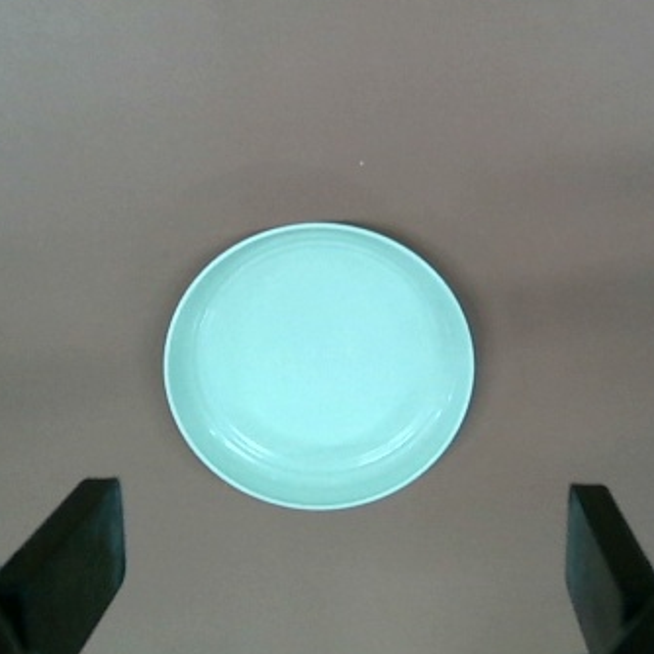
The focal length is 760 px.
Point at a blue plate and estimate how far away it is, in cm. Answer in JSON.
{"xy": [316, 363], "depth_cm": 50.6}
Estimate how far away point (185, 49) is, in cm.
46.1
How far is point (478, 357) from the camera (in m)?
0.513
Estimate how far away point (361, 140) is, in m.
0.477
